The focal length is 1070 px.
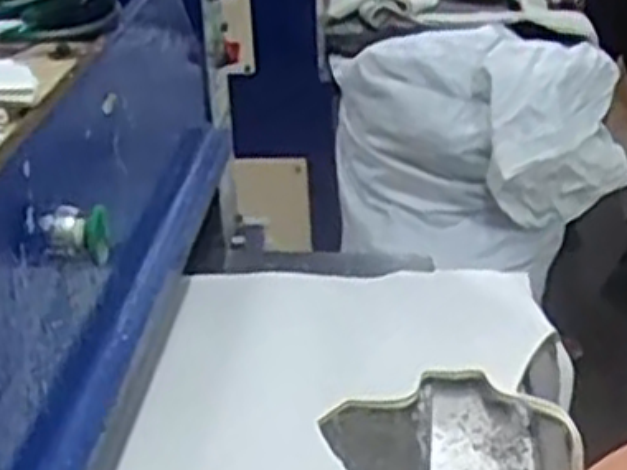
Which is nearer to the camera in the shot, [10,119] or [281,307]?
[10,119]

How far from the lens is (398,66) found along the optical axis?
1667mm

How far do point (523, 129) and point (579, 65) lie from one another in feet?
0.563

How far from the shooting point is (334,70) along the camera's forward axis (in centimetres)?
176.7

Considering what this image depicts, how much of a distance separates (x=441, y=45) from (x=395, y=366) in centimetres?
74.8

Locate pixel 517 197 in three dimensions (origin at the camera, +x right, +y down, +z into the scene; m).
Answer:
(0.311, -0.058, 1.617)

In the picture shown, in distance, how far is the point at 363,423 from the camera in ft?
2.913

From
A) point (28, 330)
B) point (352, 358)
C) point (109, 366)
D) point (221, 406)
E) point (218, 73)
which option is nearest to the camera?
point (28, 330)

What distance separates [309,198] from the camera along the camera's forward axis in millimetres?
1909

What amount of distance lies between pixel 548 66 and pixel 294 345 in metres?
0.774

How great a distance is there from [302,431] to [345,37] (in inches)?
42.91

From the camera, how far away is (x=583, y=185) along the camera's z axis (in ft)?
5.355

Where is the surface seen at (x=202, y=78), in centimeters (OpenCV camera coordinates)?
(-11.7, -16.5, 114.7)

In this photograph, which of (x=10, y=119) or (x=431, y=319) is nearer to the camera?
(x=10, y=119)

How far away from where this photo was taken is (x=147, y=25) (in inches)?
36.13

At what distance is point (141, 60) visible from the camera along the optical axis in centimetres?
90.4

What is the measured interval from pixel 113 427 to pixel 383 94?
1.034 metres

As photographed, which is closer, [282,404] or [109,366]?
[109,366]

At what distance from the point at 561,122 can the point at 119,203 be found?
0.907 m

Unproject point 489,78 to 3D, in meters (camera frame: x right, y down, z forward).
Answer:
(0.258, -0.230, 1.565)

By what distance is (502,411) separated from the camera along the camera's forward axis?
0.944 metres

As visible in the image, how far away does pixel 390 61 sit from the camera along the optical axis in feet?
5.506

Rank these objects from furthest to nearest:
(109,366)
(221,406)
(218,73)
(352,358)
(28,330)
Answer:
(218,73)
(352,358)
(221,406)
(109,366)
(28,330)
